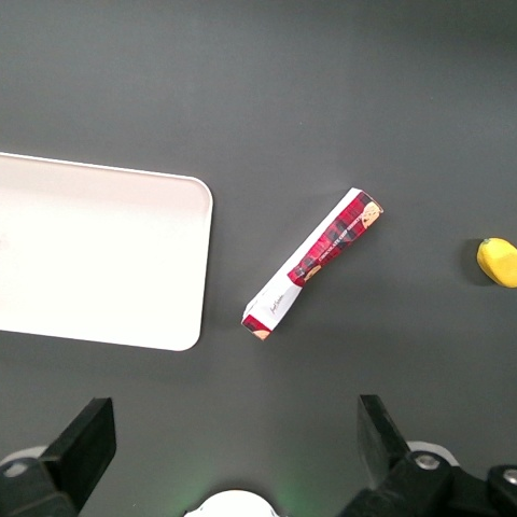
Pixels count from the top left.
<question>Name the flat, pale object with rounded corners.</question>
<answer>A tray</answer>
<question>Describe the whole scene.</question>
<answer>A plain dark grey surface is seen from above, with a pale rounded-corner tray at the left, a long narrow patterned package near the middle and a small yellow object at the right edge. Black gripper parts show at the bottom corners, with a white rounded shape between them.</answer>
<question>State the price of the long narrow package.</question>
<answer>I can't tell its price from the photo.</answer>
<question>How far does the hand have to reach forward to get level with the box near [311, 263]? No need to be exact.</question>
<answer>392 millimeters</answer>
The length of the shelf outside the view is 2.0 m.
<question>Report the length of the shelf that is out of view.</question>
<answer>2.0 m</answer>
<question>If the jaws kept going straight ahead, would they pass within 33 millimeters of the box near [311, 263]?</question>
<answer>No</answer>
